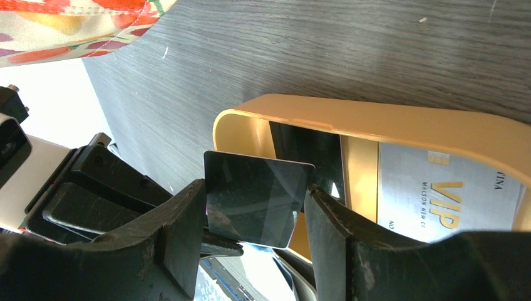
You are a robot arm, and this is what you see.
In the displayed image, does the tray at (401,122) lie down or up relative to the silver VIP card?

up

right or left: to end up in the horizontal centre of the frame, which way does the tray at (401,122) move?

left

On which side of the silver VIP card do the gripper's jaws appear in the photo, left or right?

left

